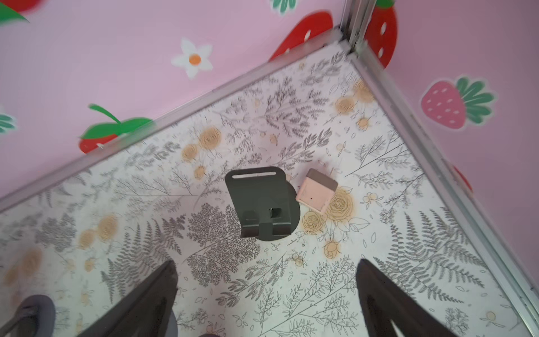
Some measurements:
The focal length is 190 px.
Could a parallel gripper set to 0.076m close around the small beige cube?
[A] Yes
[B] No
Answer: [A]
